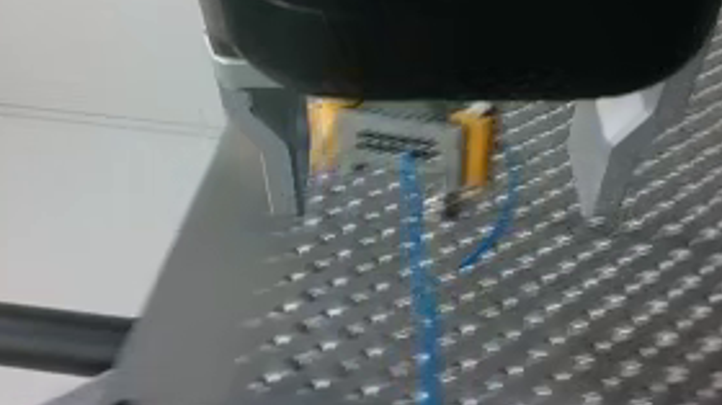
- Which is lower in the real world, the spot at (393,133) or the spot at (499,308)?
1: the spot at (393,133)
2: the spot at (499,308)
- 2
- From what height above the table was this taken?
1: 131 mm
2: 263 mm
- 2
